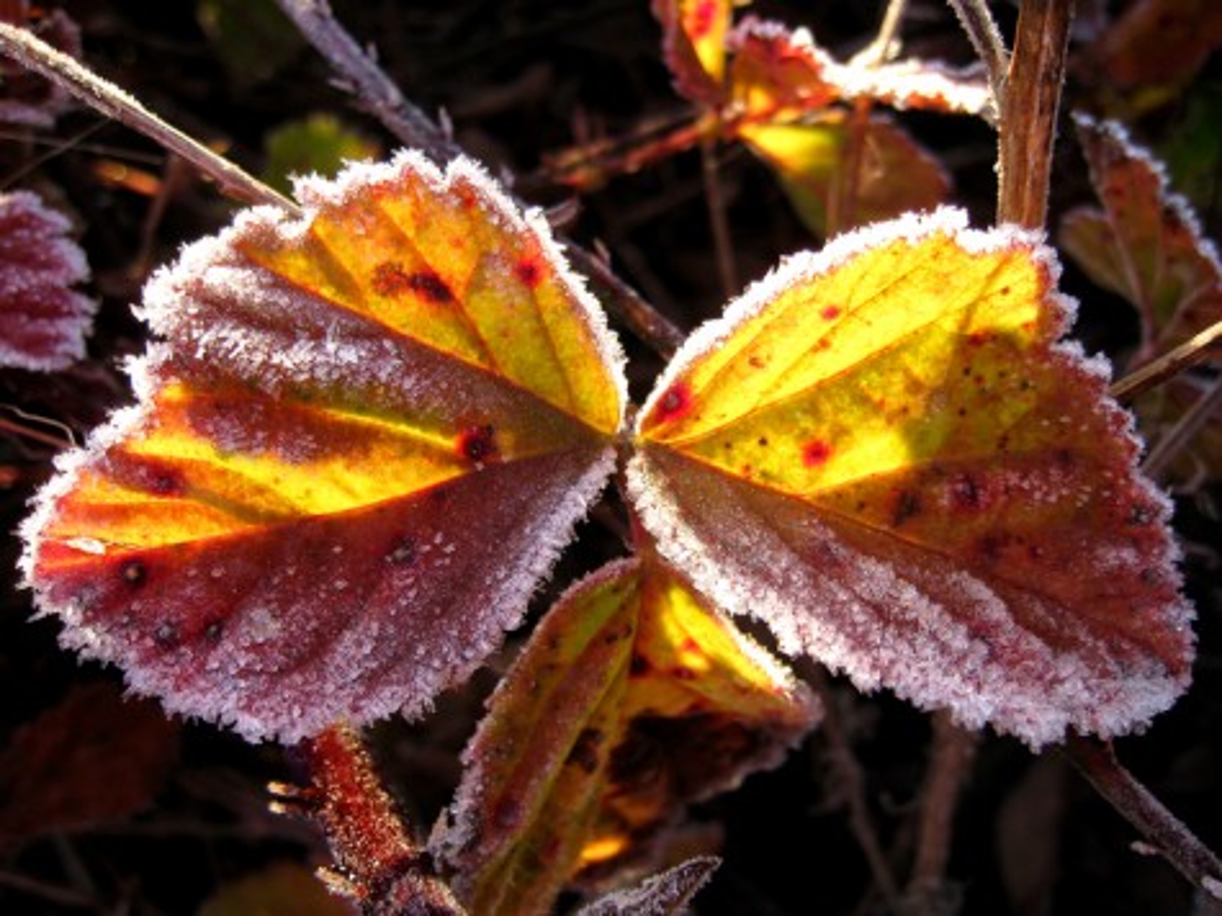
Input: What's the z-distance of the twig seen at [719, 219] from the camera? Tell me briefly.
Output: The distance between the lens and the twig seen at [719, 219] is 17 cm.
